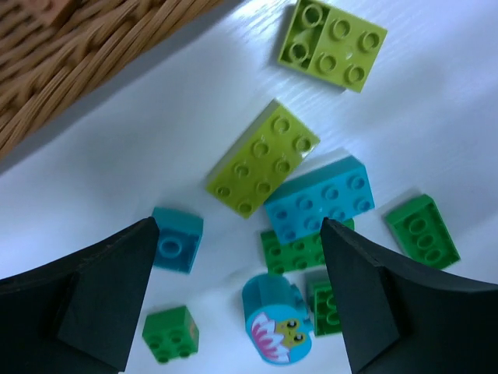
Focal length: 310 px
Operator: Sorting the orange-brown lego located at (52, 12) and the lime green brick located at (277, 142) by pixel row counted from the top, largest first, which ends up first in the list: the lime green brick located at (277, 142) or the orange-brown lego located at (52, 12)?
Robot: the lime green brick
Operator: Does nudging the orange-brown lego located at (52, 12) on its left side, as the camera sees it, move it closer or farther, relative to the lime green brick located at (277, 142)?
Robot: closer
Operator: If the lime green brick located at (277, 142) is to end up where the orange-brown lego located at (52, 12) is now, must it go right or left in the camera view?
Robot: left
